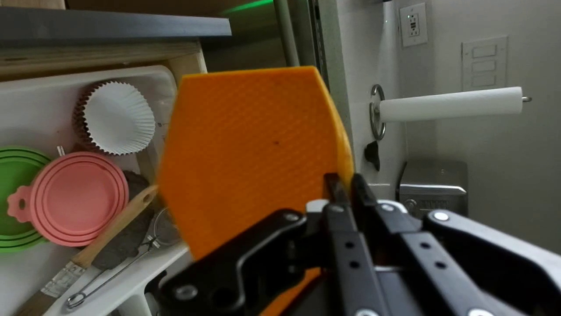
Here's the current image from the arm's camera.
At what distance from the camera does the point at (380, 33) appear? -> 32.9 inches
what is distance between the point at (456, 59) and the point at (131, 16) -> 40.5 inches
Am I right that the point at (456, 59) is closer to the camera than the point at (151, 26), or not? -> no
